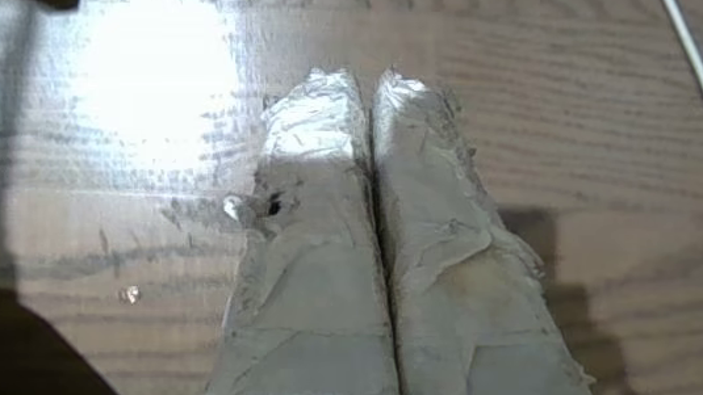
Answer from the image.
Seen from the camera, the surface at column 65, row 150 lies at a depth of 22.4in.
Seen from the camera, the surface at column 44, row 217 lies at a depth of 22.5in.
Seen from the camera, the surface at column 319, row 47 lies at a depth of 22.5in.
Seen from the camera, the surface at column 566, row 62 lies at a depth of 22.8in.
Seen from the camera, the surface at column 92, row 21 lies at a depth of 22.1in.
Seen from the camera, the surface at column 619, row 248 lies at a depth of 23.5in.
